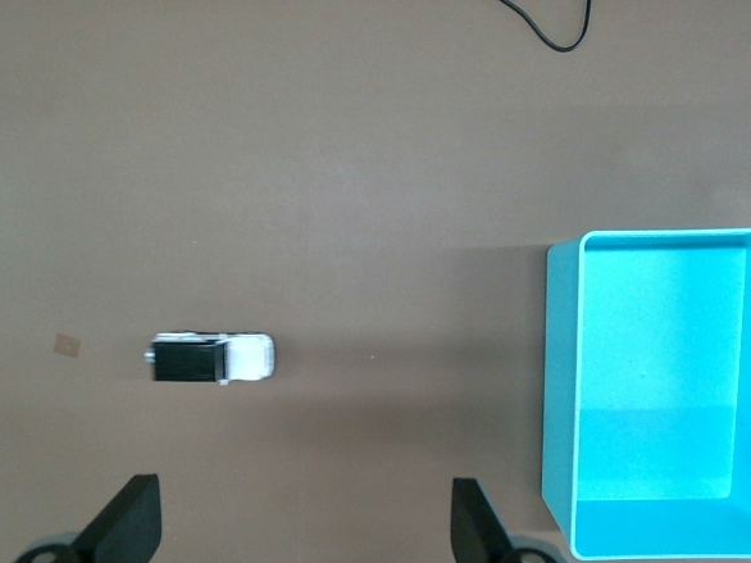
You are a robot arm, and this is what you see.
gripper has to go right for the bin at (560, 386)?
=> Yep
gripper pushed 0.15 m where it points... still short of the bin at (560, 386)?
=> Yep
